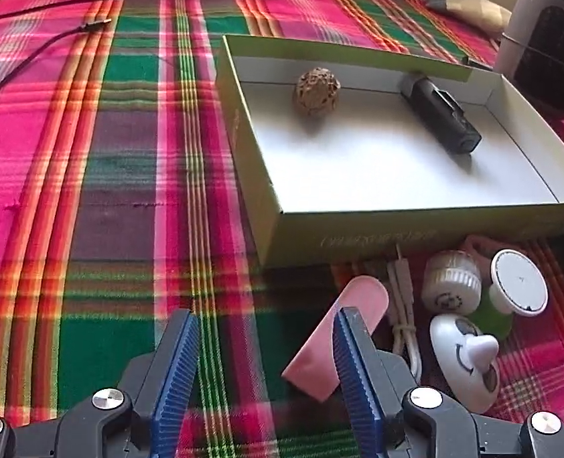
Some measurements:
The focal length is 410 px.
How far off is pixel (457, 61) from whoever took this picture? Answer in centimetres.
40 centimetres.

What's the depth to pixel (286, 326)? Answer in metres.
0.16 metres.

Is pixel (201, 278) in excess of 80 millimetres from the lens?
Yep.

